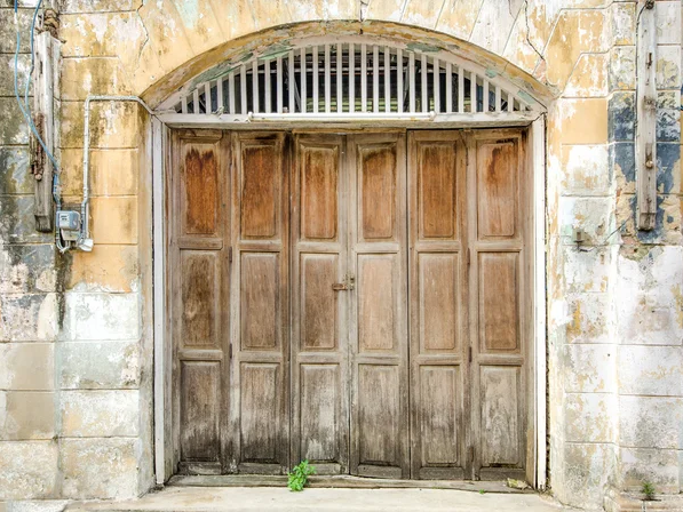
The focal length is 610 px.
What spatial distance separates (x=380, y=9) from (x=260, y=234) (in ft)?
5.82

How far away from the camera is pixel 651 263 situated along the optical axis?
3.88m

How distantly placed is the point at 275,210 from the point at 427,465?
2188 millimetres

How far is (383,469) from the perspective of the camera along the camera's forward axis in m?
4.49

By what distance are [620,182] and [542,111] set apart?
29.1 inches

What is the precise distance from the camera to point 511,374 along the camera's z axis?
4405 mm

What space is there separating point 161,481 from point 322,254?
199 cm

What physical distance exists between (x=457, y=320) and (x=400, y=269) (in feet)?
1.83

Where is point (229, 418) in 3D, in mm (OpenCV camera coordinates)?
(-830, 1207, 4509)

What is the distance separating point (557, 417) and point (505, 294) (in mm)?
915

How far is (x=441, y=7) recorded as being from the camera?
397 cm

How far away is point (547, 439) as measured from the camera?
423 cm

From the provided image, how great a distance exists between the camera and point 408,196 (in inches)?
177

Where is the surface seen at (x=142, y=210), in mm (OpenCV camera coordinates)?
(-1369, -311, 4189)

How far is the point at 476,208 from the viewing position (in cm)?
446

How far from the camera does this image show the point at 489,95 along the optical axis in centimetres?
435

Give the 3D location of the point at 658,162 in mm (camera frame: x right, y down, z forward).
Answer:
(2034, -599, 3906)

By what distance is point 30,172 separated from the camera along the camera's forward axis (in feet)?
13.2
